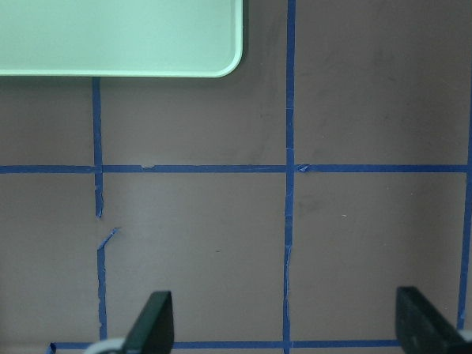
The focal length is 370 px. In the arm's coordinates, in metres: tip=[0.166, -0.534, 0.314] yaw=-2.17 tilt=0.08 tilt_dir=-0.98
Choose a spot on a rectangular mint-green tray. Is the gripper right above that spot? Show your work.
Rectangular mint-green tray: at (77, 25)
Where the gripper would land: (259, 204)
Gap right in the picture: about -0.212 m
Gap up in the picture: about 0.224 m
Picture right, in the arm's axes = (cos(yaw), sin(yaw)) = (cos(-2.17), sin(-2.17)) = (-0.564, -0.826)
Picture up, in the arm's axes = (-sin(yaw), cos(yaw)) = (0.826, -0.564)
Move = gap right * picture right + gap up * picture up = -0.212 * (-0.564, -0.826) + 0.224 * (0.826, -0.564) = (0.305, 0.049) m
Target = tip + move = (0.166, -0.534) + (0.305, 0.049) = (0.471, -0.485) m
Distance to move = sqrt(0.305^2 + 0.049^2) = 0.309 m
Lined up (within 0.02 m)? 0.309 >= 0.02, so no
